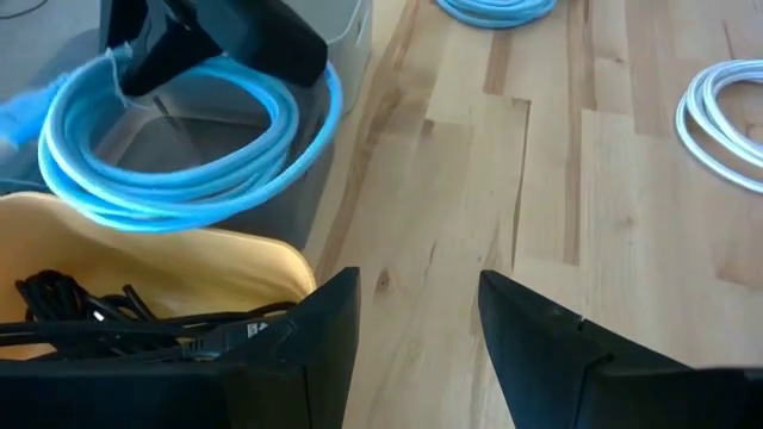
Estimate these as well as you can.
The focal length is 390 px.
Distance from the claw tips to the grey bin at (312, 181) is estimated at 8.3 in.
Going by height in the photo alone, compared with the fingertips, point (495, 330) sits lower.
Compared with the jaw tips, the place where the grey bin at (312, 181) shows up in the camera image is higher.
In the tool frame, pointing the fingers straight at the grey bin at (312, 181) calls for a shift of 2.7 in left and 0.8 in down.
